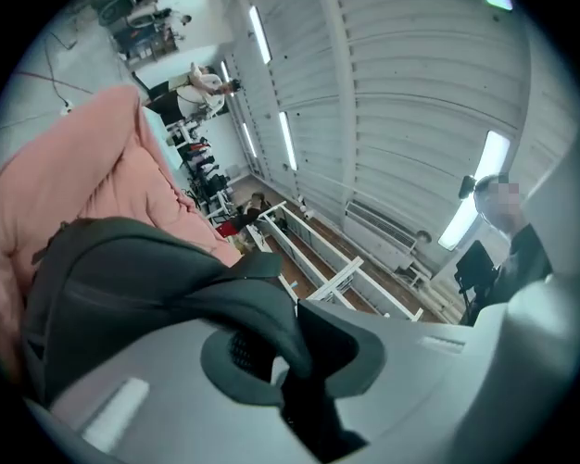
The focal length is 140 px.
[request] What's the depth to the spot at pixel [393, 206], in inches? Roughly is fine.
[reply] 74
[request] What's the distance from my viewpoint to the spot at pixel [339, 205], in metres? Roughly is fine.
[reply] 3.01
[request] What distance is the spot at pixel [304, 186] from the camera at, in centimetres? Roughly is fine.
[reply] 386
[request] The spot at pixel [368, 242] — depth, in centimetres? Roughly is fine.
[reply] 230
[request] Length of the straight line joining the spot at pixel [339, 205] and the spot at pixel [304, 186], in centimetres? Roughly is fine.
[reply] 130
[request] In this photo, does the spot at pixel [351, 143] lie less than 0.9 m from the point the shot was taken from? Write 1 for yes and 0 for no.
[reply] 0
